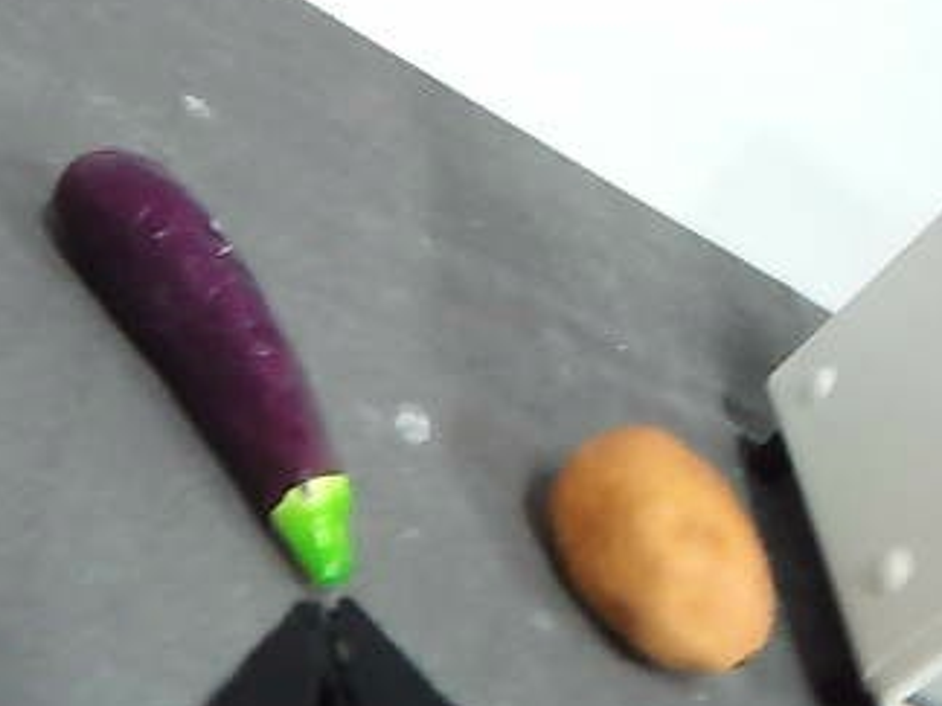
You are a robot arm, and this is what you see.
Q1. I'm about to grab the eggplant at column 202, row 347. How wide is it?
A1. 3.9 cm or so.

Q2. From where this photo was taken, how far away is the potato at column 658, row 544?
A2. 43.5 cm, roughly.

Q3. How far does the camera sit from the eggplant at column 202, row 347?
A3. Maybe 40.5 cm.

